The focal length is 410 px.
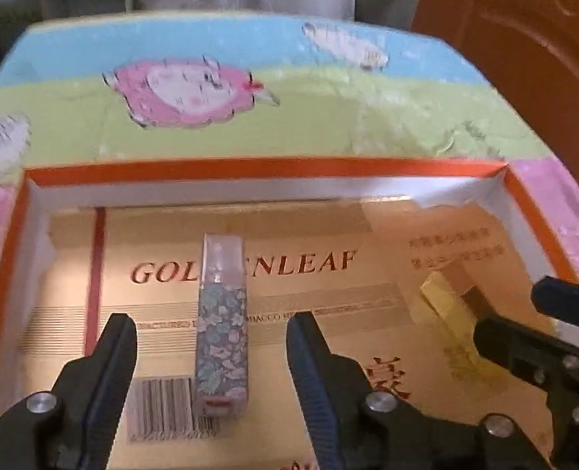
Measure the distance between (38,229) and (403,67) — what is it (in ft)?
1.245

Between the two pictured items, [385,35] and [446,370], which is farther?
[385,35]

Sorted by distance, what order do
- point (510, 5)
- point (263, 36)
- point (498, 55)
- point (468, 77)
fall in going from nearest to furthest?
point (263, 36) < point (468, 77) < point (510, 5) < point (498, 55)

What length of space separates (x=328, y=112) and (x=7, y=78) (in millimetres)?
279

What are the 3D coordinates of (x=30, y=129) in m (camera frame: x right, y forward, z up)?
(-0.178, 0.238, 0.074)

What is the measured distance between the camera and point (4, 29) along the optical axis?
1.174 m

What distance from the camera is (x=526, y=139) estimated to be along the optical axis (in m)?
0.369

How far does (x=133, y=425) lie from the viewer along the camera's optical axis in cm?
13.9

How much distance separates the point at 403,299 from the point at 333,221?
0.193 ft

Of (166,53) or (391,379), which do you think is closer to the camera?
(391,379)

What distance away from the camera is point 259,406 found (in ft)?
0.515

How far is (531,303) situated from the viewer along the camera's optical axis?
21.8 cm

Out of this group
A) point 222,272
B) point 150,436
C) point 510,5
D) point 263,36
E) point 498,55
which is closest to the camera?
point 150,436

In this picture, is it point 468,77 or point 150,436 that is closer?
point 150,436

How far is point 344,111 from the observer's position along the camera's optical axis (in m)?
0.312

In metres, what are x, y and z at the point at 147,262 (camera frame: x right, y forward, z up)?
(-0.068, 0.189, -0.014)

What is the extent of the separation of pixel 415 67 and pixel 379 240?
0.276 m

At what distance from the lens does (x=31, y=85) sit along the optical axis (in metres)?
0.275

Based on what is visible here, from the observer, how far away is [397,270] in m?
0.217

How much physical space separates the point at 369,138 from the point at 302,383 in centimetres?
22.8

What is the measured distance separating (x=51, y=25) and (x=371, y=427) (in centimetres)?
47.7

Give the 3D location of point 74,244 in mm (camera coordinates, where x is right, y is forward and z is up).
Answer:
(-107, 187, -5)

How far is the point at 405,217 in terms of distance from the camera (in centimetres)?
24.4
